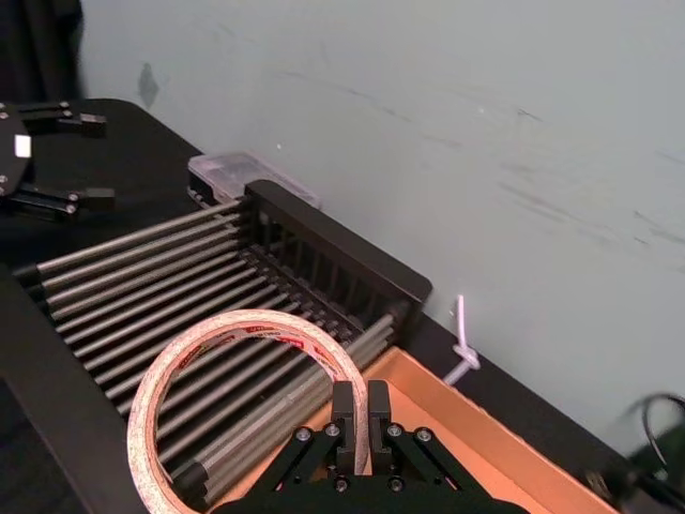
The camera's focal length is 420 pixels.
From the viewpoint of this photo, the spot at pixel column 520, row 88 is 0.321m away.
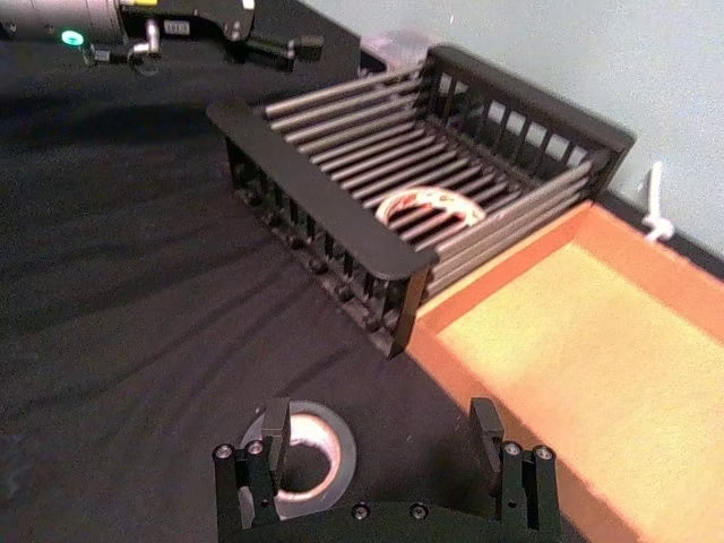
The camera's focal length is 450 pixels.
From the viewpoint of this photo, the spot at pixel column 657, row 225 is 0.395m away.
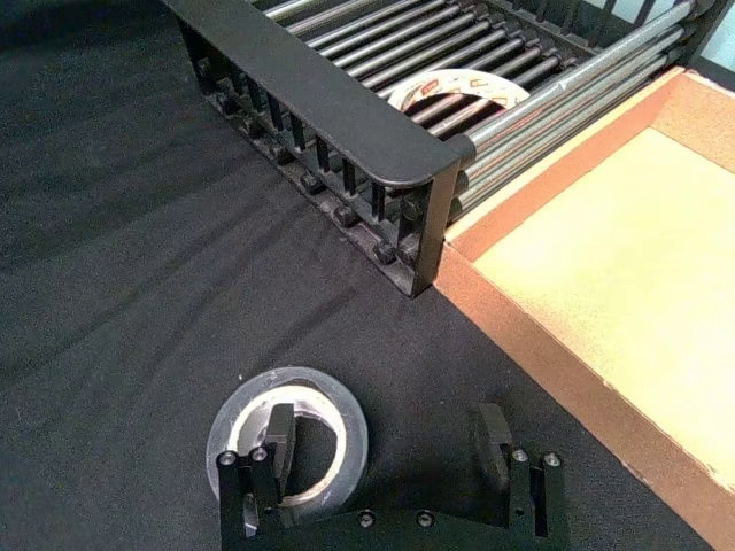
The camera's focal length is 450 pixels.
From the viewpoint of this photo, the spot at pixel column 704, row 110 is 0.264m away.
